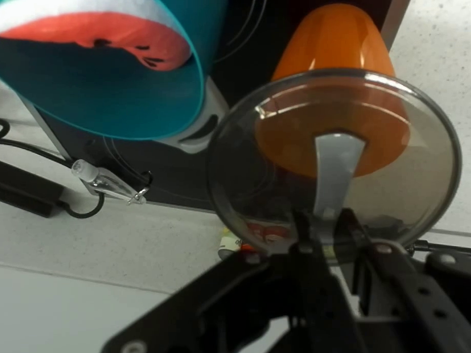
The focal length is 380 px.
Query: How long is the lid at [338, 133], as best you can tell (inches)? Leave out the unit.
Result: 3.8
